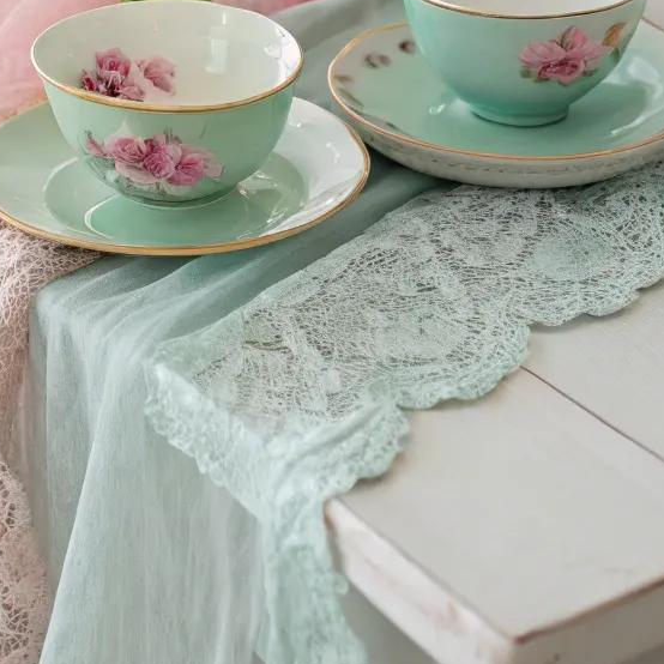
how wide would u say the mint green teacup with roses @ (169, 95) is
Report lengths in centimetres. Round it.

10 cm

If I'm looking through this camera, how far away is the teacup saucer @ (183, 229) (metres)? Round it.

1.17 m

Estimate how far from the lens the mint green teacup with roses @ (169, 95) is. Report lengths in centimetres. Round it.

120 cm

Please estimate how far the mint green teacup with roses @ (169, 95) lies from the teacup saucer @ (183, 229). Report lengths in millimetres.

63 mm

